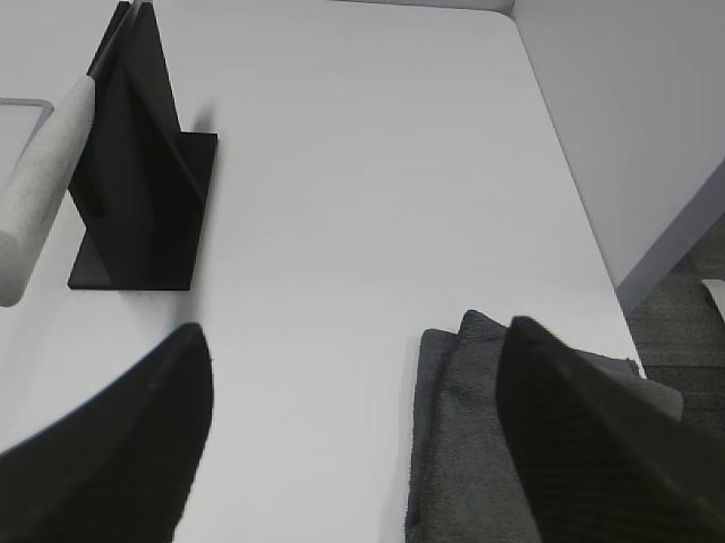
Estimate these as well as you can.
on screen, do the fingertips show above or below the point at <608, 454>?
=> above
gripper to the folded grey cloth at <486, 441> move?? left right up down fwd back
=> right 3.0 in, down 6.4 in, forward 5.8 in
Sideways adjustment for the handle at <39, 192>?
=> left 5.2 in
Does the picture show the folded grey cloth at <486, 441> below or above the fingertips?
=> below
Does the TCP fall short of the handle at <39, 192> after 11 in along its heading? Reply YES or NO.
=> NO
